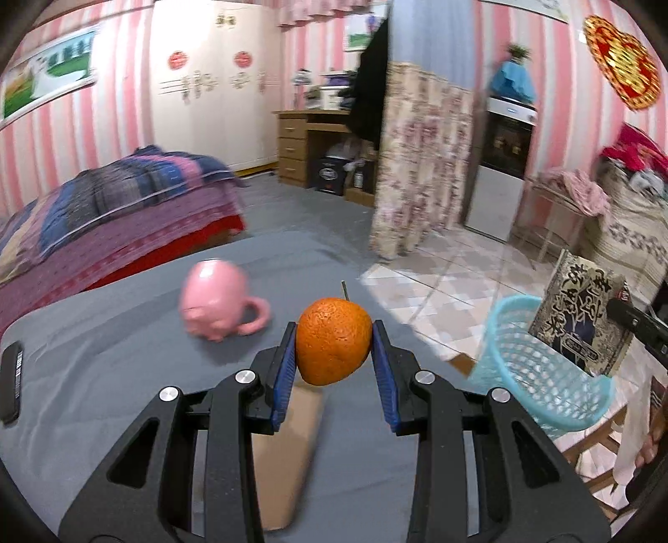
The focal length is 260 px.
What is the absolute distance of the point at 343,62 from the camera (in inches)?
78.33

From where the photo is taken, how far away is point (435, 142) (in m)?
1.08

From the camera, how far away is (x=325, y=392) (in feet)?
0.76

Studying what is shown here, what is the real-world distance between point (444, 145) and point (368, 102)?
1.942 feet

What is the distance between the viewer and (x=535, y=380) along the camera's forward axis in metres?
0.35

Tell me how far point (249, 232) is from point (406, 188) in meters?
1.01

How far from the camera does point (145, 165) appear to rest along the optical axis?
3.287 ft

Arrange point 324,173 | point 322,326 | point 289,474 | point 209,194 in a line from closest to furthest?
point 322,326 < point 289,474 < point 209,194 < point 324,173

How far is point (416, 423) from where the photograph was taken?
0.200 ft

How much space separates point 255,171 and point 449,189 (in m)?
2.25

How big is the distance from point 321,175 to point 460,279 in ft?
4.98

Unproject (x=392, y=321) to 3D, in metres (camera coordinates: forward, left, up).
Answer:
(0.314, -0.074, -0.071)

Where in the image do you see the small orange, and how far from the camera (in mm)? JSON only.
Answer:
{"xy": [334, 340], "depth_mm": 100}

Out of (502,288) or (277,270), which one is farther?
(502,288)

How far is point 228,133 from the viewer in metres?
2.33

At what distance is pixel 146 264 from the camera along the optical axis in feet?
3.09

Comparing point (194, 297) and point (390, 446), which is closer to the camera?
point (390, 446)

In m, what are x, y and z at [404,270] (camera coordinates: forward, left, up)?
(1.281, -0.357, -0.022)
